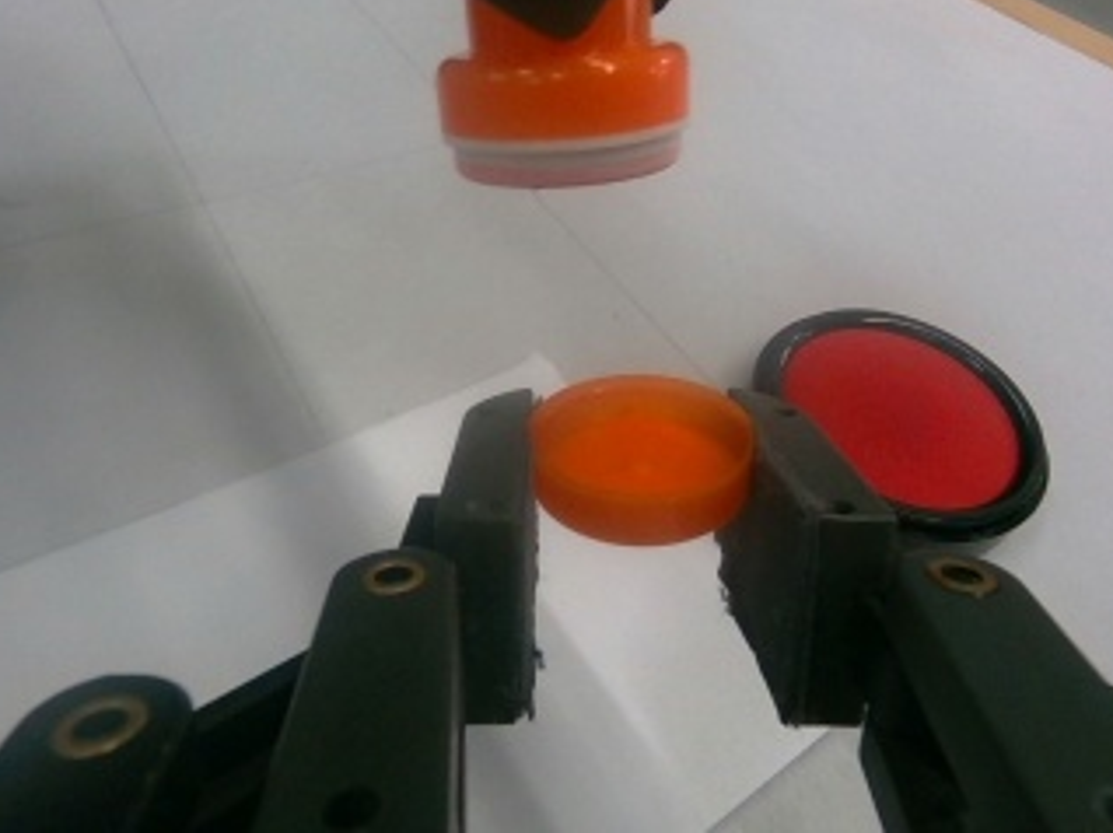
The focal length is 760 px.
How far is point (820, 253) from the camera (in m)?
0.234
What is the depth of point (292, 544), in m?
0.154
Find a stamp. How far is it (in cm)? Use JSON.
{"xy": [568, 85], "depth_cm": 7.1}
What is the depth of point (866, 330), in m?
0.195
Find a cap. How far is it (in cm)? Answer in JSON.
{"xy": [904, 414], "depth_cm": 17.7}
